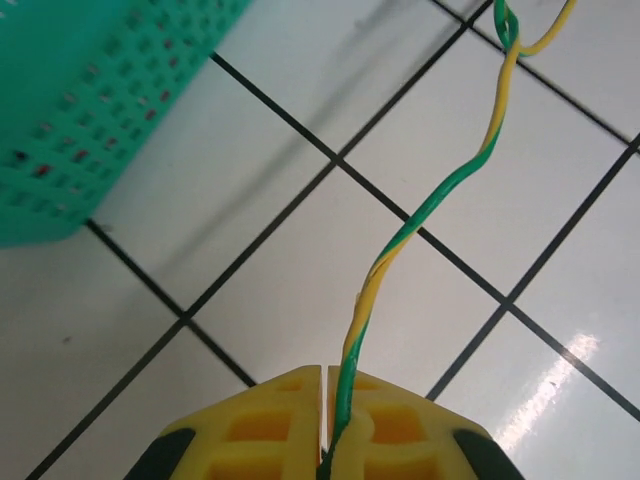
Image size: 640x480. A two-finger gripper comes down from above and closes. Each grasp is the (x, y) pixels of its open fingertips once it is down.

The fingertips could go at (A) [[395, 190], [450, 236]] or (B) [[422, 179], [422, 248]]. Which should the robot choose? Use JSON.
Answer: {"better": "A", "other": "finger_hits_object"}

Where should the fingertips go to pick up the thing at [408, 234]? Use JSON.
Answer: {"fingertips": [[392, 196], [444, 239]]}

